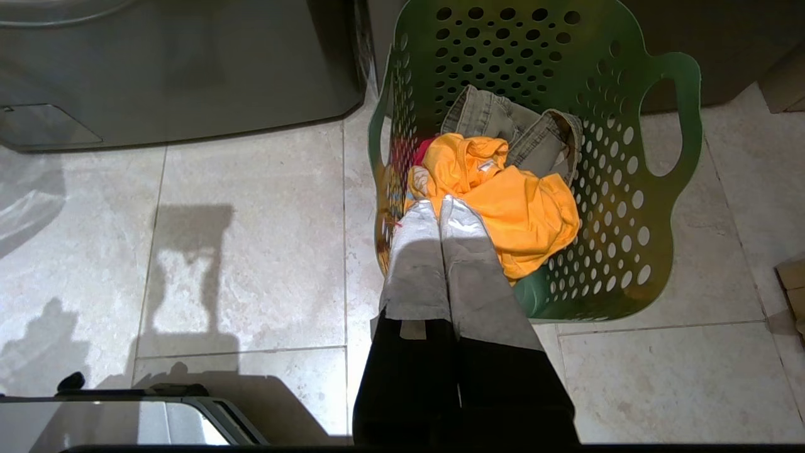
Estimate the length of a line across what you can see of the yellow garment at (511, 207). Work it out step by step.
True size ≈ 21.7 cm
Endpoints: (434, 140), (559, 249)
Size in the image = sqrt((559 - 434)^2 + (249 - 140)^2) = 166 px
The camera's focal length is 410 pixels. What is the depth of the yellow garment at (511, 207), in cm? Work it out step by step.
Depth = focal length * true size / size in the image = 410 * 21.7 / 166 = 53.6 cm
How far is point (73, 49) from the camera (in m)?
0.53
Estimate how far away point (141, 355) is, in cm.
63.4
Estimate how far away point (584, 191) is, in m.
0.54
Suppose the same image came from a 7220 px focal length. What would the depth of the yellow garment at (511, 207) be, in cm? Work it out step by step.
Depth = focal length * true size / size in the image = 7220 * 21.7 / 166 = 943.8 cm
